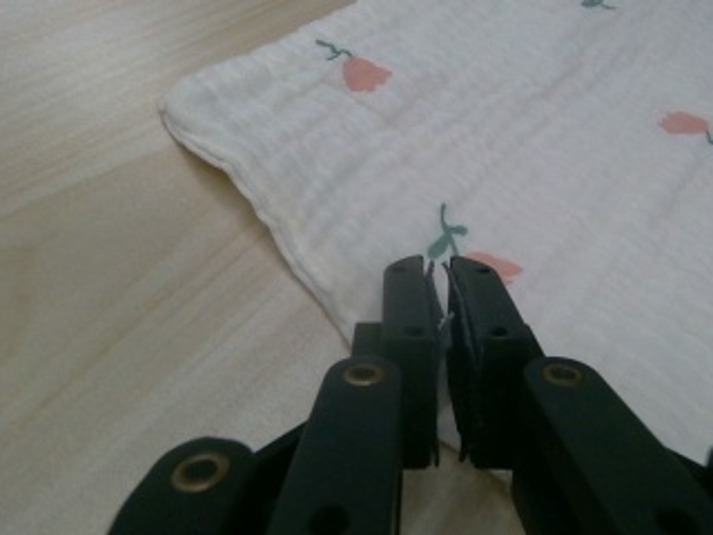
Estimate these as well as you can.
Estimate how far from the lens the point at [47, 402] is.
approx. 9.9 centimetres
In this picture, how far from the camera is the point at [408, 498]?
approx. 9.5 centimetres
What's the camera depth reading for the point at [676, 248]?
approx. 13.1 centimetres
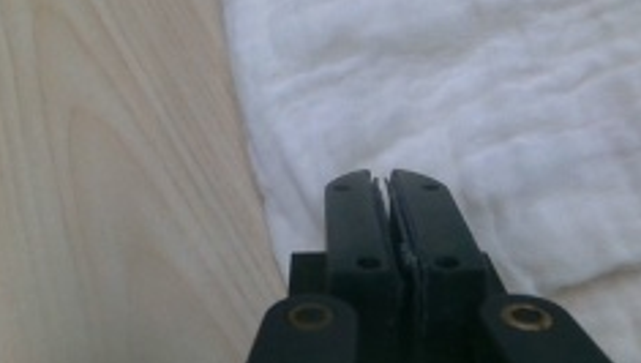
Estimate how far from the lens the point at [489, 4] is.
approx. 11.5 centimetres
In this picture, how far from the camera is the point at [375, 39]?
approx. 11.4 centimetres
What's the camera depth reading for the point at [50, 42]?
approx. 15.7 centimetres
